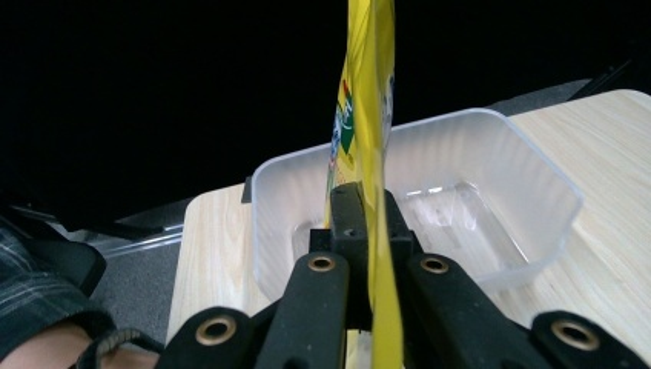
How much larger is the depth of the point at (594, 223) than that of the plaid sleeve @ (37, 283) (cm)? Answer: 6.8 centimetres
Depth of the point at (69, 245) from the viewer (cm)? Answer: 33.2 centimetres
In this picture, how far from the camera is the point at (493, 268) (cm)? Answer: 30.0 centimetres
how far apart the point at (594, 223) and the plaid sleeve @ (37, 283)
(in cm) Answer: 47.4 centimetres
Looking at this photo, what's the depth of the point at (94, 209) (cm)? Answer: 105.0 centimetres
